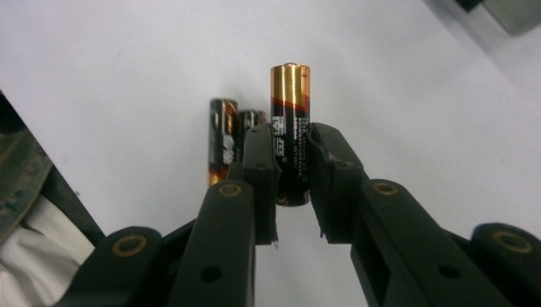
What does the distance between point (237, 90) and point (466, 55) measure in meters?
0.118

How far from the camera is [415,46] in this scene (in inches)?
5.55

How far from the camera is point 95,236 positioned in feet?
0.904

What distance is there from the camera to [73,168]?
15.9 centimetres

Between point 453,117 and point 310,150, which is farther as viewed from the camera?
point 453,117

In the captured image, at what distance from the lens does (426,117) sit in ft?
0.461

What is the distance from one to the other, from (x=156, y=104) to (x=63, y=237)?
0.715ft

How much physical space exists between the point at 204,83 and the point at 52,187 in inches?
9.31

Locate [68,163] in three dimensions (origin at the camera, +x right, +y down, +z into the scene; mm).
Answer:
(-117, 6, 159)

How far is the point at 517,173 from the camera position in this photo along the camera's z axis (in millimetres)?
136

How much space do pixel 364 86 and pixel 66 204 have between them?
11.85 inches

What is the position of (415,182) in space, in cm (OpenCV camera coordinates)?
(7.4, 1.5, 14.1)

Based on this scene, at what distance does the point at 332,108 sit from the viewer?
0.475ft

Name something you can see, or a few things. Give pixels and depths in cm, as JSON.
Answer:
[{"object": "gold-and-black battery", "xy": [291, 131], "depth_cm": 9.1}]

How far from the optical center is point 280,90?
0.291ft

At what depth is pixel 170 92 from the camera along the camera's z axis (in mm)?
153
